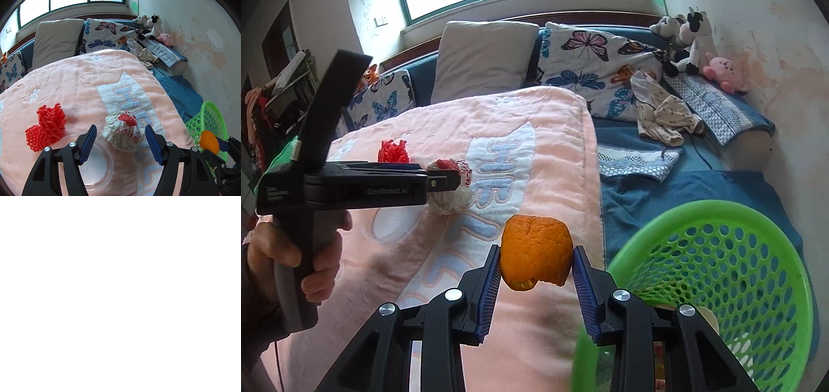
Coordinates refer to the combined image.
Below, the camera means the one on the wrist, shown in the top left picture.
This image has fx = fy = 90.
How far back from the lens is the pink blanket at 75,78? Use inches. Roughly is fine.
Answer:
8in
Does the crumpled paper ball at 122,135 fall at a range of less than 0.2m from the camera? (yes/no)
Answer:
yes
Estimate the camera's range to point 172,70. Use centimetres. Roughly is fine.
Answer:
73cm
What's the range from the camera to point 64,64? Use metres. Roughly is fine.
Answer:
0.24m
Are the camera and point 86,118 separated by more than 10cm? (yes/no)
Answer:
yes
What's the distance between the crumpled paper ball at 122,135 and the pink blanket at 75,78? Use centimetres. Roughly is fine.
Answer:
18cm
